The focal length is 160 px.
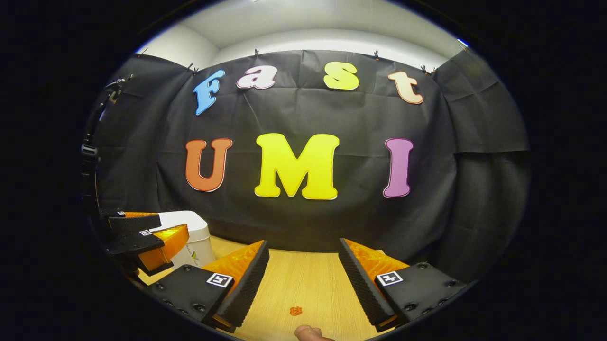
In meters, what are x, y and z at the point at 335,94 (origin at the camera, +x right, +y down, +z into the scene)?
(0.157, -0.465, 0.653)

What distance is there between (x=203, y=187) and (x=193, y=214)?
0.872 ft

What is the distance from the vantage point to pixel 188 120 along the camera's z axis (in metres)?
0.70

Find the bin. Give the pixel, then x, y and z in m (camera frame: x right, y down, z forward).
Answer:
(197, 236), at (-0.322, 0.208, 0.334)

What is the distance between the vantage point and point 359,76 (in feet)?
2.10

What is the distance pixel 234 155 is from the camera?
2.235 ft

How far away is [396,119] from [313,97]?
428 millimetres

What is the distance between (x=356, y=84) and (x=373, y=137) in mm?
371

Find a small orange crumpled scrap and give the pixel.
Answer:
(296,310)

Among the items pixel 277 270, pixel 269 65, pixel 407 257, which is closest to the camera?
pixel 277 270

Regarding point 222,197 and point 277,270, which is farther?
point 222,197

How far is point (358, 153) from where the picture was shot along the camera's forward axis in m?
0.62

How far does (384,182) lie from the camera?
0.60 meters

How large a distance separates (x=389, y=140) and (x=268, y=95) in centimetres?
65.5

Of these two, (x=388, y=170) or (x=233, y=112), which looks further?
(x=233, y=112)

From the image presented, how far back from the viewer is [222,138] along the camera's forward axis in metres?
0.69

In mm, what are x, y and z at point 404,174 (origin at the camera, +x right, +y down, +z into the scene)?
(453, -8, 585)

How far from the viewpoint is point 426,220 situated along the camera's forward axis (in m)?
0.58

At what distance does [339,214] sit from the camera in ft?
2.08
